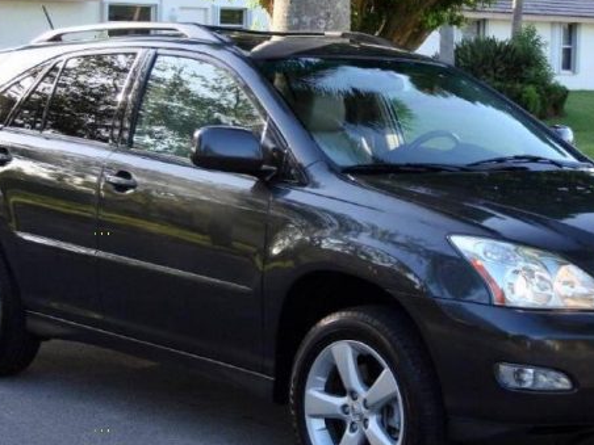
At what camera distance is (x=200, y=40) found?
6.15 metres

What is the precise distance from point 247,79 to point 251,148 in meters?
0.53

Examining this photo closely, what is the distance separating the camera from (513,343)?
178 inches

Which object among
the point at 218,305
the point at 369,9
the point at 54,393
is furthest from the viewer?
the point at 369,9

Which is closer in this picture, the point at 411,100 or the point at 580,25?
the point at 411,100

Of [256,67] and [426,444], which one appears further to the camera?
[256,67]

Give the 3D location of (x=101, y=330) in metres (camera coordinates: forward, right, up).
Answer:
(6.30, -0.93, -0.51)

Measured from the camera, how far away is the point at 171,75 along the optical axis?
20.3 ft

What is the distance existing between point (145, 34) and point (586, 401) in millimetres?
3148

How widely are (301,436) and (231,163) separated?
3.72 ft

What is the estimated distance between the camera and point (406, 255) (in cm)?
481

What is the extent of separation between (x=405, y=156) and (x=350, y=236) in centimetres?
72

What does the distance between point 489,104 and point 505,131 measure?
10.9 inches

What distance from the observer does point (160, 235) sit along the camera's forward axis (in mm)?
5843

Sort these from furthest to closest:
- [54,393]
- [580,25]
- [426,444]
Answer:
[580,25], [54,393], [426,444]

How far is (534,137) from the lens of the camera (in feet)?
20.7

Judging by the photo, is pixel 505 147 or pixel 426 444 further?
pixel 505 147

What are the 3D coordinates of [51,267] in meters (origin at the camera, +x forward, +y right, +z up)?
(6.53, -1.21, -0.22)

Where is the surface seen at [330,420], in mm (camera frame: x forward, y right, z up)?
(5190, 133, -782)

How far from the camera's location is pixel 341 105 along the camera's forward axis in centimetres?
576

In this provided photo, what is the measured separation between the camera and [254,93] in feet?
18.8

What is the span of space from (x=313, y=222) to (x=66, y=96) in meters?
2.12

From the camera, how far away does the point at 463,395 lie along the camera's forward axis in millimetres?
4625
